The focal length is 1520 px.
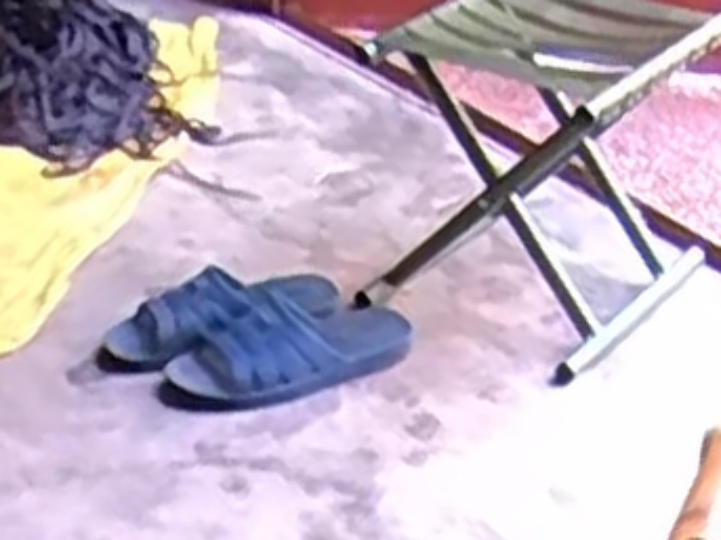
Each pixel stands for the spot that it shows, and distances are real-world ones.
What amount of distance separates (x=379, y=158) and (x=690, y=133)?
0.449m

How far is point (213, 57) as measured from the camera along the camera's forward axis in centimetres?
225.4

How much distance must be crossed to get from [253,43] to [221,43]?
4.9 centimetres

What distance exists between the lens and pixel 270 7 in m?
2.407

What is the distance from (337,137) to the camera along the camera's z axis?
203.9 centimetres

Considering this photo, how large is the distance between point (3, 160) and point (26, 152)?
0.098 ft

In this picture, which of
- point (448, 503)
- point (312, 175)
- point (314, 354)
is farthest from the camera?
point (312, 175)

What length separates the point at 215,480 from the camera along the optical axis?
138.8cm

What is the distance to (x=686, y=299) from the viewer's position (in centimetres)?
162.1

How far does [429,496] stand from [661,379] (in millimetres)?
307

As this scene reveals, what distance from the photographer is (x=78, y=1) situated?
7.222 feet

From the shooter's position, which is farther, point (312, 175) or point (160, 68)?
point (160, 68)

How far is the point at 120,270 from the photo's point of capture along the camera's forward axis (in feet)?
5.606

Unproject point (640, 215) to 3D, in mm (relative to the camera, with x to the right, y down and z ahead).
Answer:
(323, -63, 1739)

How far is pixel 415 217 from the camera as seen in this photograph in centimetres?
182.5

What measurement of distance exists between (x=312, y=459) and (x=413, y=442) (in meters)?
0.096

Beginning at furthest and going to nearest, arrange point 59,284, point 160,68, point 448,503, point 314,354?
point 160,68 → point 59,284 → point 314,354 → point 448,503

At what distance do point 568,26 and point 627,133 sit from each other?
0.515 metres

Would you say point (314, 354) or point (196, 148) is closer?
point (314, 354)

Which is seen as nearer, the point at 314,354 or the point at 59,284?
the point at 314,354

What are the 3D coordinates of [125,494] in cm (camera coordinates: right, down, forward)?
(-20.9, 20.1, 136.6)

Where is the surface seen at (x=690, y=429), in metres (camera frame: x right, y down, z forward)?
(0.318, 0.154, 1.438)

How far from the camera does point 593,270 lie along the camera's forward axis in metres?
1.723
